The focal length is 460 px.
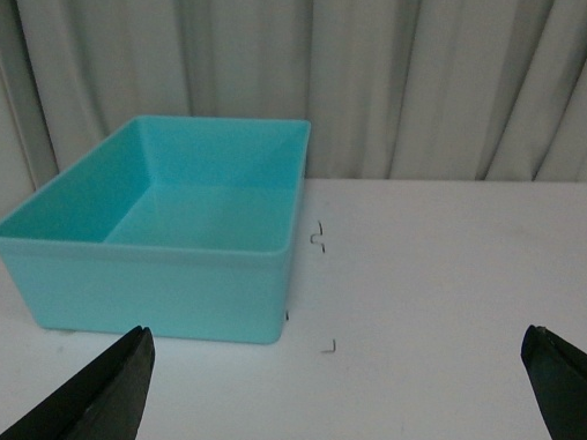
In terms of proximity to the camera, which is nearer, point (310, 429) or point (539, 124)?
point (310, 429)

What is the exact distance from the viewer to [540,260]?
0.560 meters

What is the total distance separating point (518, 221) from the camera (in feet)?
2.093

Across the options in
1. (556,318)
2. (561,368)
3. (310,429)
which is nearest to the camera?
(561,368)

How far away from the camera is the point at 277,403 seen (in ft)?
1.233

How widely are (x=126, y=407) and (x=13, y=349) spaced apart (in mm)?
408

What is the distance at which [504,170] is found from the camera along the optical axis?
2.160ft

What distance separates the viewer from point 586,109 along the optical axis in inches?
23.59

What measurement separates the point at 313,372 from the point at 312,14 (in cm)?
40.7

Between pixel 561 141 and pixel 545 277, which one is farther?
pixel 561 141

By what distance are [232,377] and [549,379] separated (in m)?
0.340

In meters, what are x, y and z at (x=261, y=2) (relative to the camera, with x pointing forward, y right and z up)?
(0.544, -0.037, 0.254)

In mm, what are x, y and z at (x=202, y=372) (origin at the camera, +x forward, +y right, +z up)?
(401, -80, -134)

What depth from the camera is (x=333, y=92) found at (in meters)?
0.593

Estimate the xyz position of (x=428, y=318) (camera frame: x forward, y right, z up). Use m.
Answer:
(0.473, 0.139, -0.101)

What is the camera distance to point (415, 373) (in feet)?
1.345

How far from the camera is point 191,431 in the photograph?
0.352m

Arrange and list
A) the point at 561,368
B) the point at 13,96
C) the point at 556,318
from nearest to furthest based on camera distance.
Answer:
the point at 561,368 → the point at 556,318 → the point at 13,96

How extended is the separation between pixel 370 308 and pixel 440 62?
0.315 metres

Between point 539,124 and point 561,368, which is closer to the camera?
point 561,368

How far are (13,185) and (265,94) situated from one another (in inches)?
13.63

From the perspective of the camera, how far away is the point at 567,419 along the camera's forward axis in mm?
86

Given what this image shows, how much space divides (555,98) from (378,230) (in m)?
0.288
